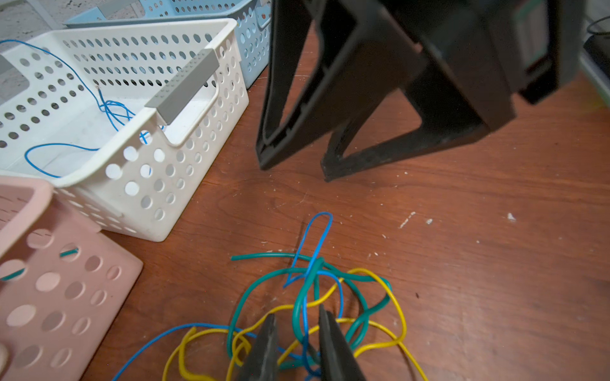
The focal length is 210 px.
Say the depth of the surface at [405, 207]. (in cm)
17.0 cm
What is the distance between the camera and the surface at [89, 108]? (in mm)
314 mm
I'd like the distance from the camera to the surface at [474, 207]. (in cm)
16.5 cm
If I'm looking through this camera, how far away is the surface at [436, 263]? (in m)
0.144 m
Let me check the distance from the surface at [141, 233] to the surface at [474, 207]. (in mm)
248 mm
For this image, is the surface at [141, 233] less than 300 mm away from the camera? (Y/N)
Y
